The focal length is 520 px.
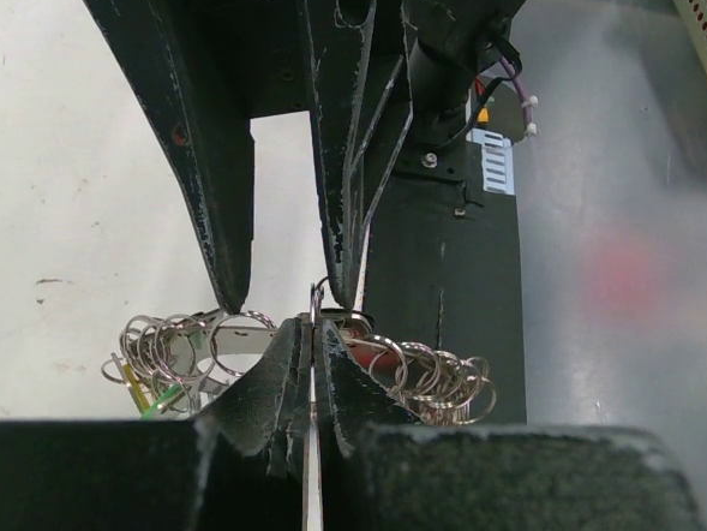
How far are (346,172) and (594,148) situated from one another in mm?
456

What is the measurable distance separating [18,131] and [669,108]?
2.070 feet

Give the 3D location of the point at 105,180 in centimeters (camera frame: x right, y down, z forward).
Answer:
(-20.1, -6.8, 40.7)

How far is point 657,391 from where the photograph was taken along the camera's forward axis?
42.0 cm

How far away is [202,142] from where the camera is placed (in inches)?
5.68

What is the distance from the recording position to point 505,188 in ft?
1.57

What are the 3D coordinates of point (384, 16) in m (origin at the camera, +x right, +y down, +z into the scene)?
(0.009, -0.074, 0.155)

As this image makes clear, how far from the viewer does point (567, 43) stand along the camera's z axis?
588 millimetres

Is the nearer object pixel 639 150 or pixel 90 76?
pixel 90 76

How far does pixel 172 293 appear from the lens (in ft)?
1.25

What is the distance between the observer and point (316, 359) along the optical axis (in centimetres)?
11.1

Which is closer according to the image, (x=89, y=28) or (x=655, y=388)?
(x=655, y=388)

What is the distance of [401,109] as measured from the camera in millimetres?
187

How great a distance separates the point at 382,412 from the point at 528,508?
52 millimetres

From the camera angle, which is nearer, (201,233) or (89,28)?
(201,233)

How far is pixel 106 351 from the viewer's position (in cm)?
35.4

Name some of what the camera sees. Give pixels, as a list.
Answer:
- large silver-grey metal keyring (187, 347)

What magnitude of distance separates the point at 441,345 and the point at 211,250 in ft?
0.91
